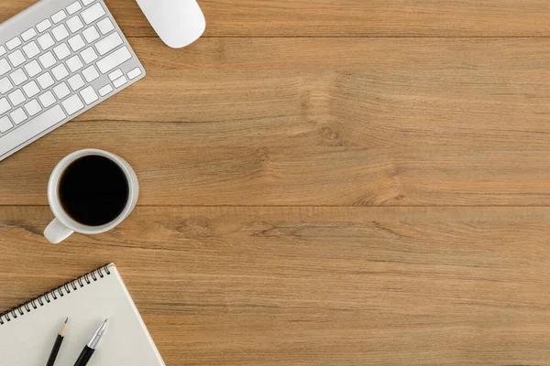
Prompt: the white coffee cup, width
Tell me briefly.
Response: The white coffee cup: about 8.9 centimetres.

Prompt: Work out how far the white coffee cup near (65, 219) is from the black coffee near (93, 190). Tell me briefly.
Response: Close to 4.5 centimetres.

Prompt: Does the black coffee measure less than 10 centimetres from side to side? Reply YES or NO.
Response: YES

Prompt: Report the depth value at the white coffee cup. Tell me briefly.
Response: Somewhere near 92.8 centimetres.

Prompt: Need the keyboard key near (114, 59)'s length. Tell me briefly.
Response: Probably 3.9 centimetres.

